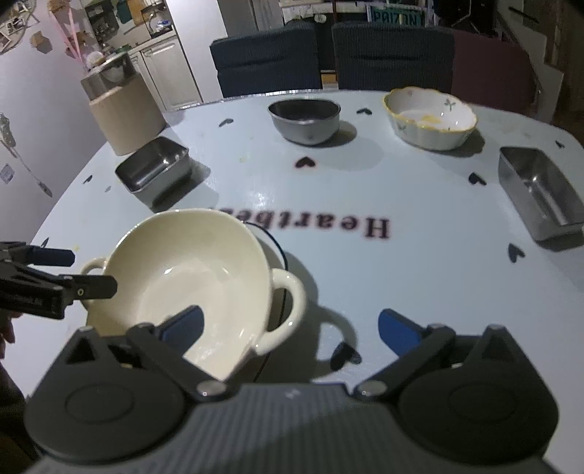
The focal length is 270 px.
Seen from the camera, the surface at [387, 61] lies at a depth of 66.0 cm.
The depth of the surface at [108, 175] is 47.0 cm.
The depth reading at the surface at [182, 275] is 25.9 cm.
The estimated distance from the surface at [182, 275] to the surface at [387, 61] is 83.6 cm.
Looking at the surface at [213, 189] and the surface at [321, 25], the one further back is the surface at [321, 25].
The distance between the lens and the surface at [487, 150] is 32.0 cm.
